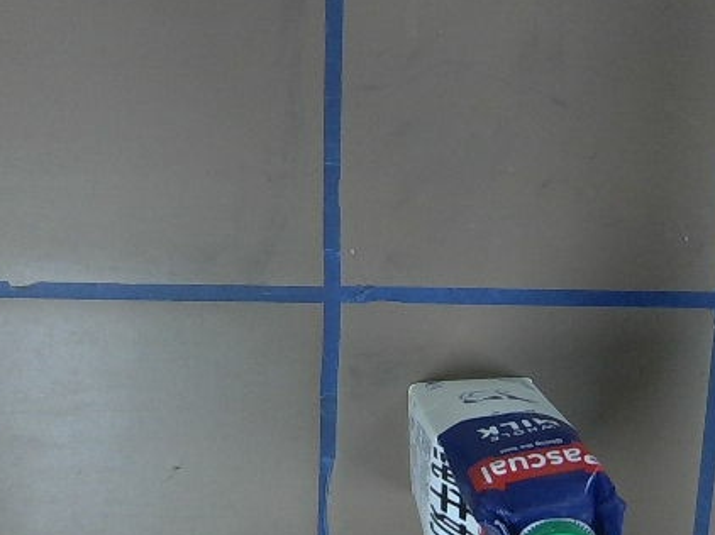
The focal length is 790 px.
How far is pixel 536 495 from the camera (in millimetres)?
303

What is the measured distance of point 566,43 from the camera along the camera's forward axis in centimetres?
45.9

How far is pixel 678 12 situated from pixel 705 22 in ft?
0.056

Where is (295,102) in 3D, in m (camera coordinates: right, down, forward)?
(-0.036, -0.095, 0.459)

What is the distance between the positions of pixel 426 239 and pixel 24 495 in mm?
294

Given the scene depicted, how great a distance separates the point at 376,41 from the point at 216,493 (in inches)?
11.36

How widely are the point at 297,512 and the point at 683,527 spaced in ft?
0.809

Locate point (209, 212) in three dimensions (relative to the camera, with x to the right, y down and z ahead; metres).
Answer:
(-0.087, -0.032, 0.465)

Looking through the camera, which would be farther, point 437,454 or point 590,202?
point 590,202

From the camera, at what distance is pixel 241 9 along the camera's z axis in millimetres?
453

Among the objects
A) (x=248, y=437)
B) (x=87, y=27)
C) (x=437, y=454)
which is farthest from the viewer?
(x=248, y=437)

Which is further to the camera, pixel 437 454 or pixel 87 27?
pixel 87 27

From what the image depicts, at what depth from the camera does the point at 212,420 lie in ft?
1.573

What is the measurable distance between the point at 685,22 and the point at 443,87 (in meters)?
0.143

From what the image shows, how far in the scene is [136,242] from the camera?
46.6 cm

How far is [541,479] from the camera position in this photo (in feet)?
1.010

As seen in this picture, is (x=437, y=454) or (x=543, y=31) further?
(x=543, y=31)

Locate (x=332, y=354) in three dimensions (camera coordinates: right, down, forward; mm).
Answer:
(-15, 53, 477)

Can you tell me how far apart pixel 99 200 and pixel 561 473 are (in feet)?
0.994

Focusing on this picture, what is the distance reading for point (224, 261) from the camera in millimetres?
468

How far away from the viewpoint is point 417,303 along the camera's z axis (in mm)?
474

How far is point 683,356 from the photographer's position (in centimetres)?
48.2

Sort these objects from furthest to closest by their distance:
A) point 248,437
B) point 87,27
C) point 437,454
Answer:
point 248,437 > point 87,27 > point 437,454
